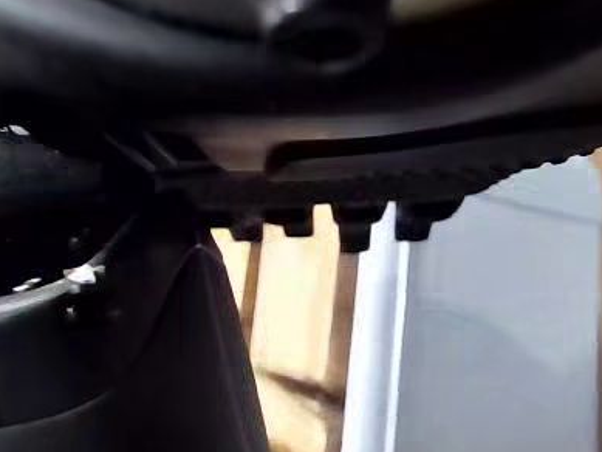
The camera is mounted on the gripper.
Depth of the surface at column 70, row 177 from the viewer (centimetres)? Just the number.

6.0

Any idea how far the surface at column 136, row 353 is from the surface at column 36, row 280 (centimetres)? Just the number.

1.6

Range to the surface at column 36, row 280 (centimetres)? Just the number.

5.9

Does the gap between the lens and the surface at column 169, row 344 exceed 4 cm? (Y/N)

Y

what's the real distance the surface at column 169, row 344 to the surface at column 161, row 315
Answer in centimetres. Just the number.

0.5

Depth of the surface at column 161, row 315 from the viewer (centimetres)? Just the number.

6.4

What's the depth to the surface at column 136, row 353 (centimetres)? Just the number.

5.9

